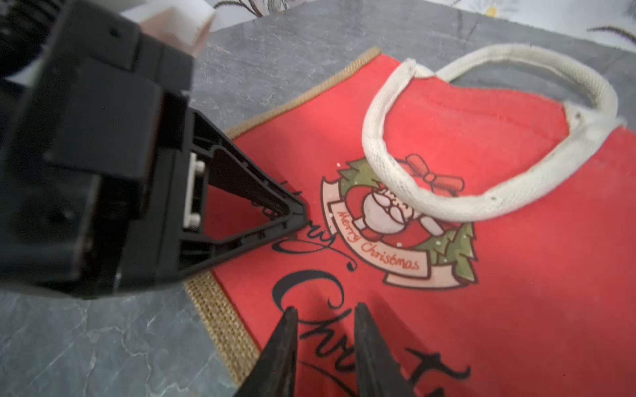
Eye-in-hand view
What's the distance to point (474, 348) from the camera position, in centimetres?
Close to 10.3 centimetres.
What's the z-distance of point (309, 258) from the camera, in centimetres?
Estimated at 13.1 centimetres.
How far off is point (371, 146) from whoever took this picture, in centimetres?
I'd estimate 16.2 centimetres.
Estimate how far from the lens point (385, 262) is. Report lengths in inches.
That's 5.0 inches.
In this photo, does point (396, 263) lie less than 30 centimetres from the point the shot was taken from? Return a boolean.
true
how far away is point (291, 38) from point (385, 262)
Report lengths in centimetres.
Estimated: 34.8 centimetres.
